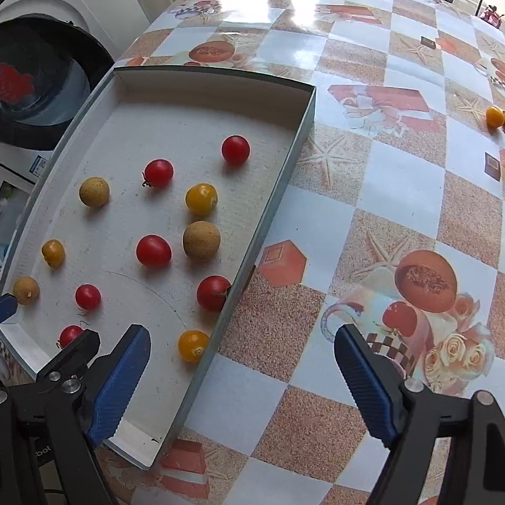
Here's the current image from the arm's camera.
Tapping the tray located at [143, 114] on its left edge sends it which way, away from the centre or toward the centre of the image?
=> Toward the centre.
If I want to set a napkin beside the brownish-yellow round fruit located at [25, 290] on the side facing the yellow tomato located at [201, 198], which side of the brownish-yellow round fruit located at [25, 290] is that in the image, right or left?
=> Right.
If I put my fingers on the right side of the brownish-yellow round fruit located at [25, 290], from the camera's view, are they between the brownish-yellow round fruit located at [25, 290] and the yellow tomato located at [201, 198]?
=> Yes.
To hold on to the part of the tray located at [143, 114] with a single half-width crop, which side should I cut away, right or left?
=> Right.
